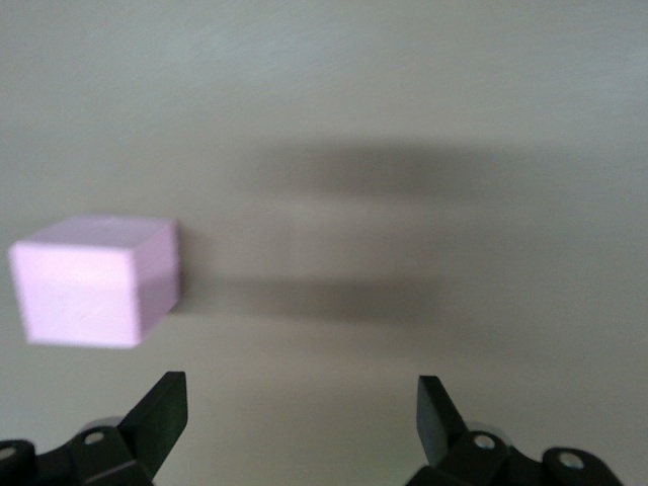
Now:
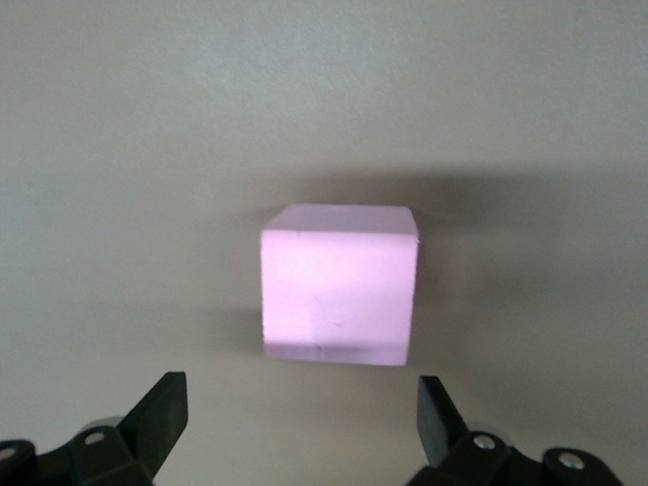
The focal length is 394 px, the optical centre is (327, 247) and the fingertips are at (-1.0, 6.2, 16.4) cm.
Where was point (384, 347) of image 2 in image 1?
[117, 331]
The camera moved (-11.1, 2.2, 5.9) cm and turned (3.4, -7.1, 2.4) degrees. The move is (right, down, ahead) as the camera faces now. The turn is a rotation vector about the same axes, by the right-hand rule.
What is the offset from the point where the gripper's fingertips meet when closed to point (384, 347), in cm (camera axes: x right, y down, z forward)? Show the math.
Same point in image 1: (117, 331)
Lens distortion: small
With the camera's turn undone = (117, 331) rotated by (-3.4, 7.1, -2.4) degrees = (178, 358)
Shift in x = 178 − 384 = -206 px
Pixels from centre = 178 − 327 = -149 px
Depth = (focal length × move right − pixels from centre × move ahead) / shift = (394 × (-11.1) − (-149) × 5.9) / (-206) = (-4373.4 − (-879.1)) / (-206) = -3494.3 / (-206) = 17.0 cm
Right of the camera = (x − centre x) × depth / focal length = (384 − 327) × 17.0 / 394 = 2.5 cm
Down from the camera = (y − centre y) × depth / focal length = (347 − 247) × 17.0 / 394 = 4.3 cm
From the fingertips = (right, down, depth) − fingertips = (2.5, 4.3, 17.0) − (-1.0, 6.2, 16.4) = (3.5, -1.9, 0.6) cm
Between the fingers? maybe
